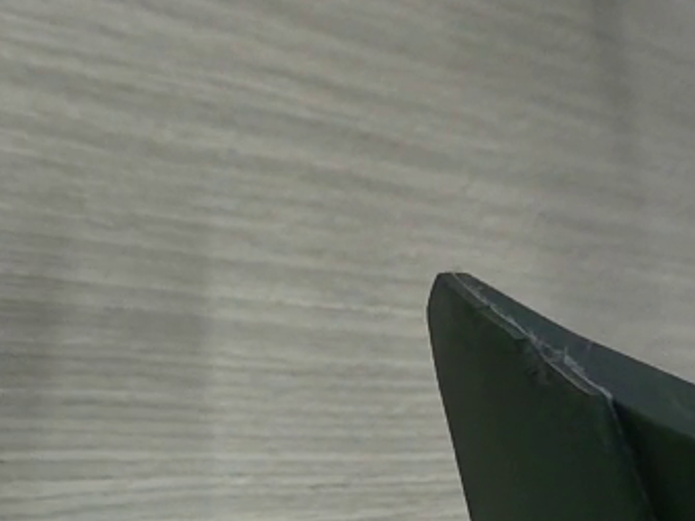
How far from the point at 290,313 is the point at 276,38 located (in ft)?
0.30

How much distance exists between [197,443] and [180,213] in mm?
66

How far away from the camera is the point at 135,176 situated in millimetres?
229

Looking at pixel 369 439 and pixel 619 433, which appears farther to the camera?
pixel 369 439

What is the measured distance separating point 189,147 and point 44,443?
9.4 cm

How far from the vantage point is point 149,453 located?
0.722 feet

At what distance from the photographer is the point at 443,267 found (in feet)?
0.96

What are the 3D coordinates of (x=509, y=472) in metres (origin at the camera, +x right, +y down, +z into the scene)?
(0.022, 0.029, 0.119)

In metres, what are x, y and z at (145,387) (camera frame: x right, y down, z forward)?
(-0.056, 0.035, 0.222)

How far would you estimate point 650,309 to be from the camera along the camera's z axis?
35.3 centimetres

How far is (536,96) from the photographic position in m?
0.34

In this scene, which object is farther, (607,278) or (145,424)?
(607,278)

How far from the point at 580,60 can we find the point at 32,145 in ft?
0.79

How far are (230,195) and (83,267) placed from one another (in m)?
0.05

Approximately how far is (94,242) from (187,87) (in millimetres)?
58

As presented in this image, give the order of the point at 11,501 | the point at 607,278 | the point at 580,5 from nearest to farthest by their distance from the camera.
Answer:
the point at 11,501 → the point at 607,278 → the point at 580,5

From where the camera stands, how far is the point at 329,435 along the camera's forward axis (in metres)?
0.25

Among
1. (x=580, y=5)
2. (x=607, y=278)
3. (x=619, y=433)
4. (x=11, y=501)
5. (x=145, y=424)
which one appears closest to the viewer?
(x=619, y=433)

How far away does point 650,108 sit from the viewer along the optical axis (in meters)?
0.38

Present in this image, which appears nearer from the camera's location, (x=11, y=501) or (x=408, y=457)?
(x=11, y=501)

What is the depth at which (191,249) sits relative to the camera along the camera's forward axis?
0.24 metres

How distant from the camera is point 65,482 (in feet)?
0.68

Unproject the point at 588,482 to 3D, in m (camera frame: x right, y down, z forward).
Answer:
(0.026, 0.024, 0.096)
